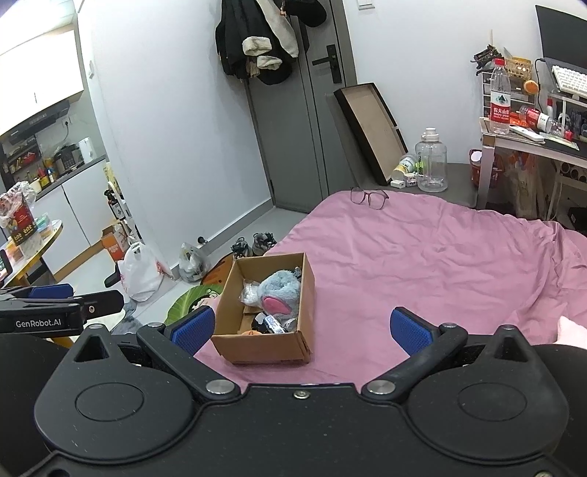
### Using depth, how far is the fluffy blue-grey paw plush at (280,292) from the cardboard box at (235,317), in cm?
12.4 centimetres

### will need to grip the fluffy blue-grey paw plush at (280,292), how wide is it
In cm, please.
7.6 centimetres

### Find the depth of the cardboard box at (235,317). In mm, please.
520 millimetres

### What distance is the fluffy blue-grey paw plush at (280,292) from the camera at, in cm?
46.8 centimetres

